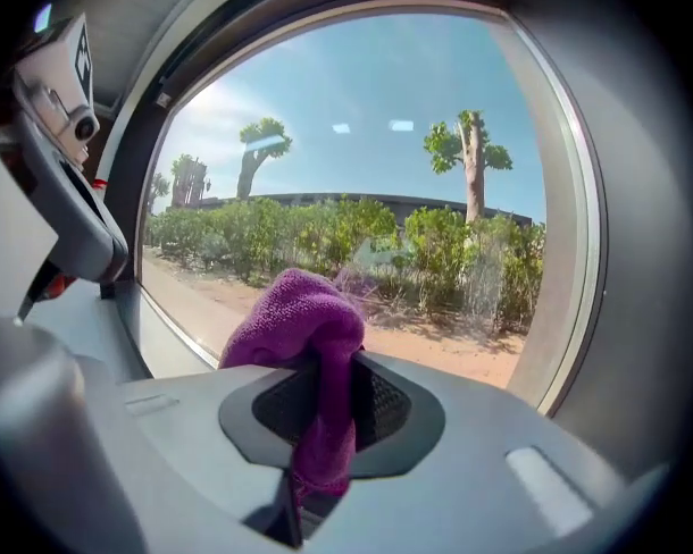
> Please tell me the depth of pixel <239, 340> as seen from the camera. In inches, please. Use a full sentence.
In this image, the depth of pixel <239, 340> is roughly 3.4 inches.
> Of pixel <422, 379> and pixel <277, 328>, which has the smaller depth? Use a full sentence.
From the camera's viewpoint, the closer of pixel <422, 379> and pixel <277, 328> is pixel <422, 379>.
> Determine the distance from pixel <239, 340> to the cloth at pixel <336, 374>. In inches, please. Use a full sentence.
The distance from pixel <239, 340> to the cloth at pixel <336, 374> is 2.3 inches.
> i need the depth for the cloth at pixel <336, 374>
In inches, please. Use a full sentence.
The distance from the camera to the cloth at pixel <336, 374> comes out to 3.6 inches.
